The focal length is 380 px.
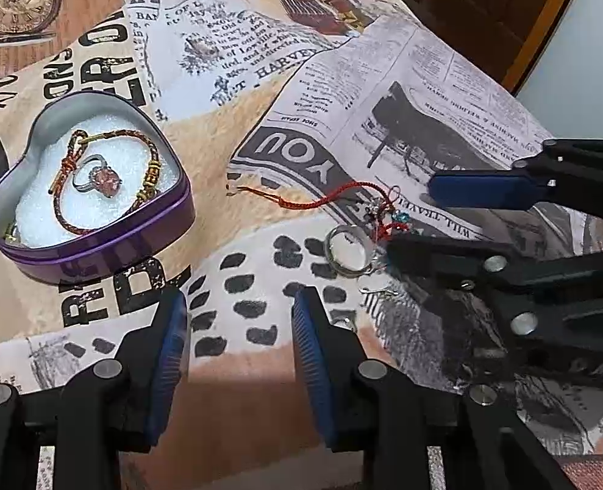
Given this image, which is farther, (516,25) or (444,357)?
(516,25)

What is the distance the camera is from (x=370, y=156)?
0.198 metres

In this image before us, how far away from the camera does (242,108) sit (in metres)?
0.213

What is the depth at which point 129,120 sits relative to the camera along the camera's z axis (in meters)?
0.174

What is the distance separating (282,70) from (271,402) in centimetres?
19.4

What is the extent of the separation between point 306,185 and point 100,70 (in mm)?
176

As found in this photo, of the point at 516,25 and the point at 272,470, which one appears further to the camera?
the point at 516,25

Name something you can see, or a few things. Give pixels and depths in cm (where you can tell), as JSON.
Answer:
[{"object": "purple heart-shaped tin", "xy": [95, 232], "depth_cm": 13.7}, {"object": "red cord bracelet", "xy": [301, 205]}, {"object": "pink-stone ring", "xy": [101, 179]}, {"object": "silver ring", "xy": [346, 250]}, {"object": "braided bracelet", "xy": [152, 161]}]

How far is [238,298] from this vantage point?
0.136 m

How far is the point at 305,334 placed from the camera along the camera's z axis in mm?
105

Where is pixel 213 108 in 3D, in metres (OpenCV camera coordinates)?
(-0.054, -0.085, 0.219)

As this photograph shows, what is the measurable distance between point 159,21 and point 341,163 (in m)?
0.223

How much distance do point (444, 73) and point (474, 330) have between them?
0.252 m

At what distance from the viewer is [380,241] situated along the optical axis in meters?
0.167

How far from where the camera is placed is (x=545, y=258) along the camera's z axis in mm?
171

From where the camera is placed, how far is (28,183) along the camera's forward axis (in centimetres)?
15.2

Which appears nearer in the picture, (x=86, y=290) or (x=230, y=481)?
(x=230, y=481)

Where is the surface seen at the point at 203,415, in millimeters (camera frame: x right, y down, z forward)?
(-31, 58, 114)
